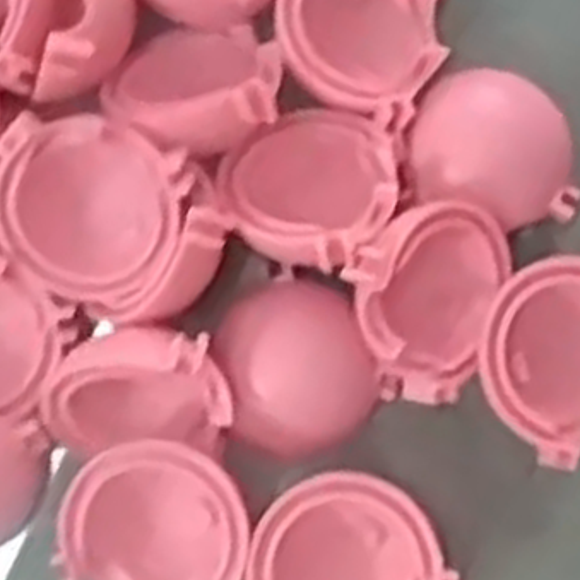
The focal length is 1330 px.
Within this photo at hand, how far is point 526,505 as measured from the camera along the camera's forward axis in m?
0.226

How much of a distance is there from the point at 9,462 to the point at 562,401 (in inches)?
3.49

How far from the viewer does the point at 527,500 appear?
0.226 meters

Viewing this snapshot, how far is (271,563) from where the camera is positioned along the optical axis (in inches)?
8.29

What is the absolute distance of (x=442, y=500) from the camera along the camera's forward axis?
226 millimetres

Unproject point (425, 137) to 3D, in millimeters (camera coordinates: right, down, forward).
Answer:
(23, -26, 223)

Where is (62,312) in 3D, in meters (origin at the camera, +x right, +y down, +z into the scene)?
(-0.037, 0.004, 0.217)

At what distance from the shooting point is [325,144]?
22.5 cm

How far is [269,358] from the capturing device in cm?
21.8

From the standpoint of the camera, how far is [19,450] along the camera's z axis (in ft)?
0.706

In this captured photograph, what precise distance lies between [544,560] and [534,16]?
92 millimetres

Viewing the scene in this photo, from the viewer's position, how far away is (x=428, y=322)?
0.738 feet

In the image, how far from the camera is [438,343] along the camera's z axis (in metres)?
0.223

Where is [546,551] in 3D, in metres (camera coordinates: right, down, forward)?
(0.042, 0.043, 0.225)
